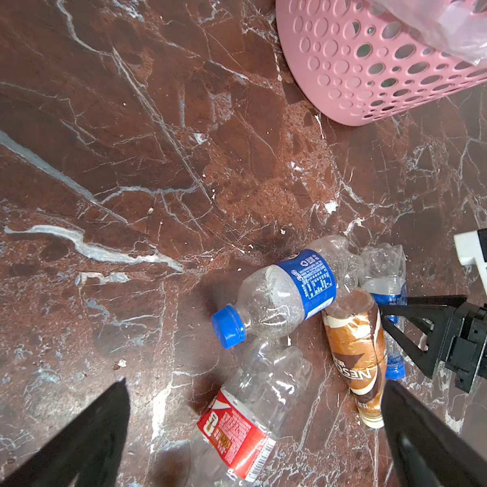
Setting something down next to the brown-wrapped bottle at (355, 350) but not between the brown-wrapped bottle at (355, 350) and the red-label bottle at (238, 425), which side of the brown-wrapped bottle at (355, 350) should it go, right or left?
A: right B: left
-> A: right
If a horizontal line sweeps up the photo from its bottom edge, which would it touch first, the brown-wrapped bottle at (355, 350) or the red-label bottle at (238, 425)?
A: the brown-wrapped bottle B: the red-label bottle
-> B: the red-label bottle
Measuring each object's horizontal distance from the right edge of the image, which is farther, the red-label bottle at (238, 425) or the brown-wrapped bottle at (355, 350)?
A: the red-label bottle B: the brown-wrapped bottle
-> A: the red-label bottle
